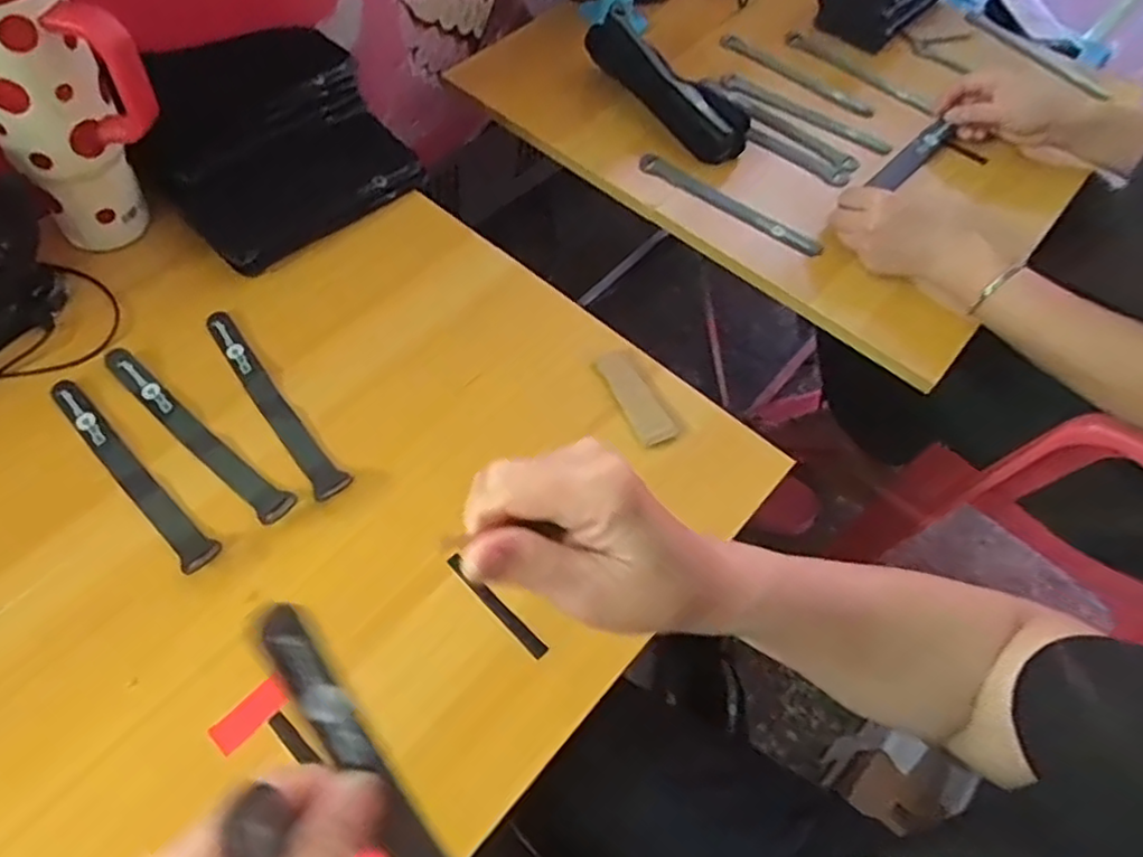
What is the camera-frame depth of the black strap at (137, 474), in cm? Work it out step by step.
Edges: (51, 389), (207, 563)
Real size parallel to the image plane ≈ 15.9 cm
Size in the image = √((207 − 51)² + (563 − 389)²) = 234 px
Focal length ≈ 720 px
Distance = focal length × real size / size in the image = 720 × 15.9 / 234 = 48.9 cm
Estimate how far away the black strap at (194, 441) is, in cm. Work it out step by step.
Edges: (105, 355), (286, 512)
Real size parallel to the image plane ≈ 16.8 cm
Size in the image = √((286 − 105)² + (512 − 355)²) = 240 px
Distance = focal length × real size / size in the image = 720 × 16.8 / 240 = 50.4 cm
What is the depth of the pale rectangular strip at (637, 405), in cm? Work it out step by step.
Edges: (610, 352), (664, 443)
Real size parallel to the image plane ≈ 8.0 cm
Size in the image = √((664 − 610)² + (443 − 352)²) = 106 px
Distance = focal length × real size / size in the image = 720 × 8.0 / 106 = 54.3 cm
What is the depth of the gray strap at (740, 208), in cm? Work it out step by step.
Edges: (640, 159), (821, 252)
Real size parallel to the image plane ≈ 20.1 cm
Size in the image = √((821 − 640)² + (252 − 159)²) = 203 px
Distance = focal length × real size / size in the image = 720 × 20.1 / 203 = 71.3 cm
